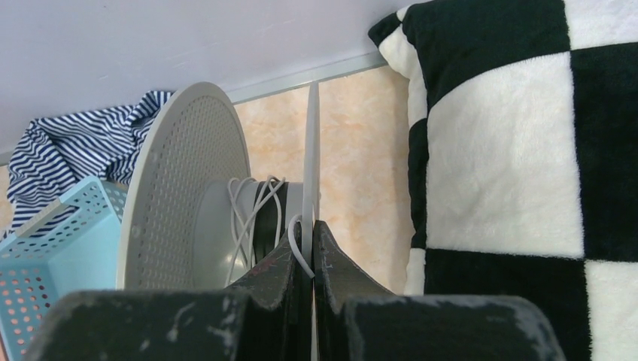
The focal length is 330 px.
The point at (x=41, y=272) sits 50 cm from the camera.
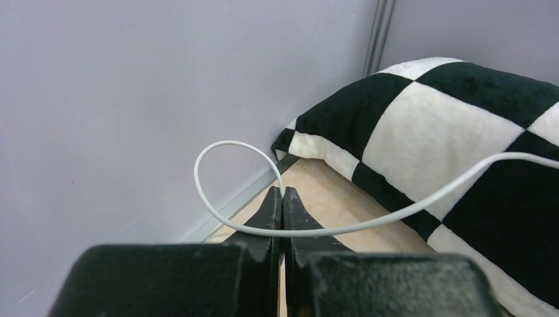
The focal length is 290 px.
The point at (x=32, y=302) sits 31 cm from the camera.
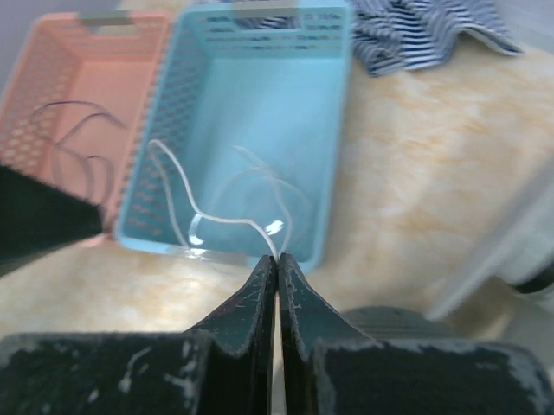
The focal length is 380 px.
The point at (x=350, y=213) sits 42 cm from the camera.
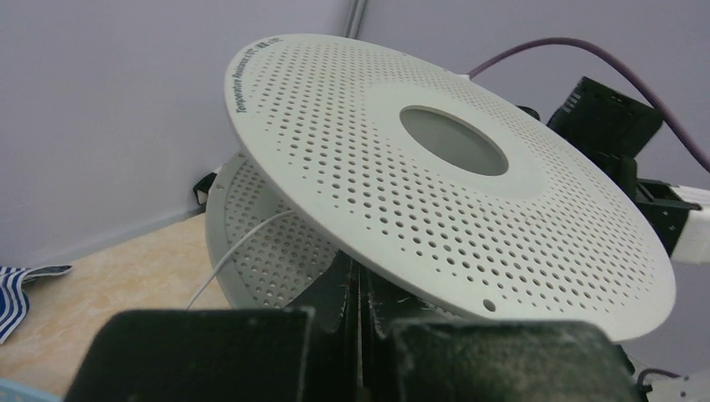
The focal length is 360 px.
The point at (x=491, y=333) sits 3 cm from the camera.
